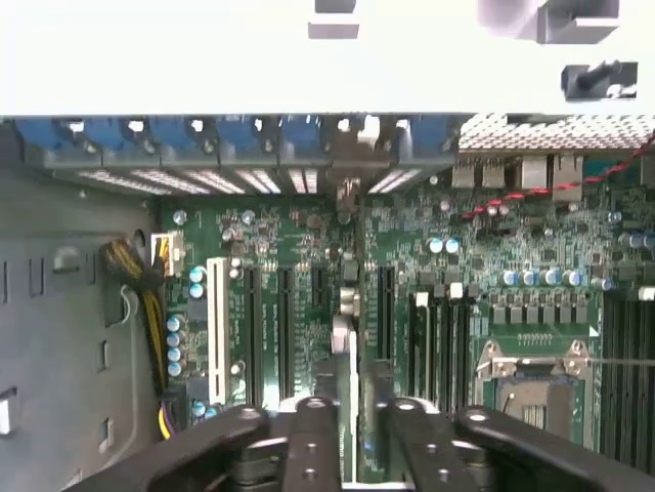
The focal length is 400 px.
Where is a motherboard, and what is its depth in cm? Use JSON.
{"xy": [474, 286], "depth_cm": 23.3}
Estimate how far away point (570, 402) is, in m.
0.253
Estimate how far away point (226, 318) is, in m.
0.242
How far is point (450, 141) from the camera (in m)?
0.138
